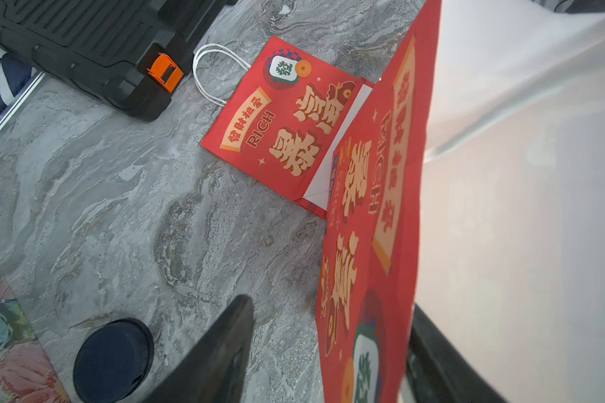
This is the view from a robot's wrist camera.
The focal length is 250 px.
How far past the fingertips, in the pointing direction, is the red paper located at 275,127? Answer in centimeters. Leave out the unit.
30.2
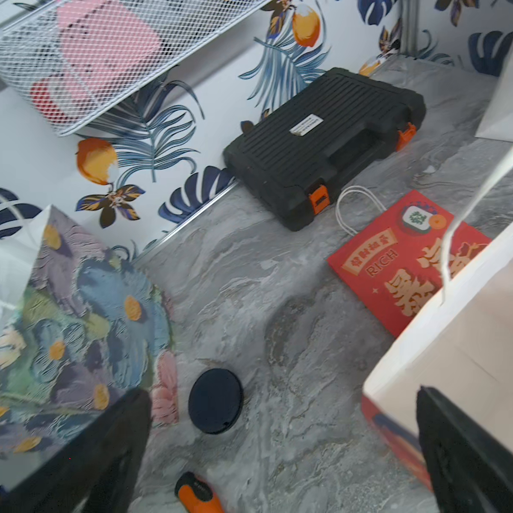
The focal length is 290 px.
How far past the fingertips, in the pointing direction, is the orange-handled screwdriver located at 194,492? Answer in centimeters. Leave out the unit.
12.4
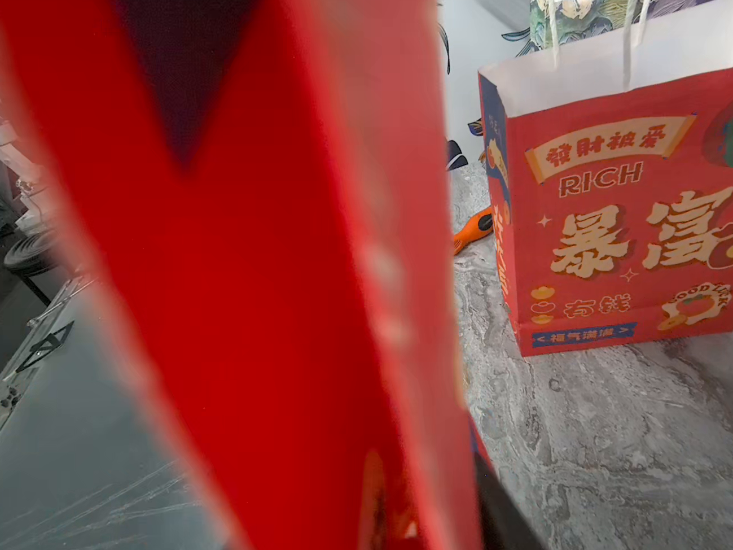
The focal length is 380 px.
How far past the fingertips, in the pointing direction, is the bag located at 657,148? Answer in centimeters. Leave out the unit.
21.2
